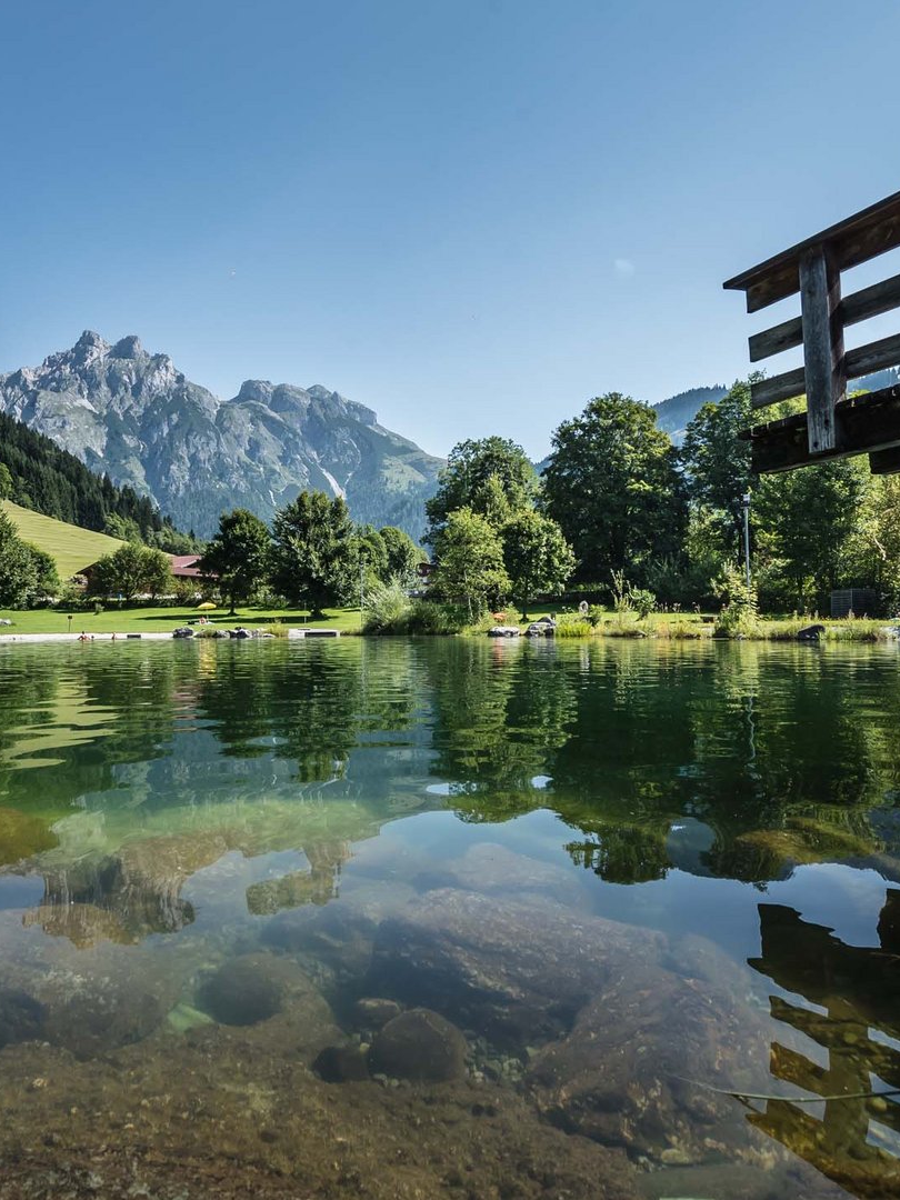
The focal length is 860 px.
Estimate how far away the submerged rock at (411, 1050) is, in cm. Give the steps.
Edge pixels: (367, 1049), (467, 1049)
Actual size ≈ 38.2 cm
Size in the image = 467 - 367 = 100 px
Distance from the camera = focal length × actual size / size in the image = 860 × 38.2 / 100 = 328.5 cm
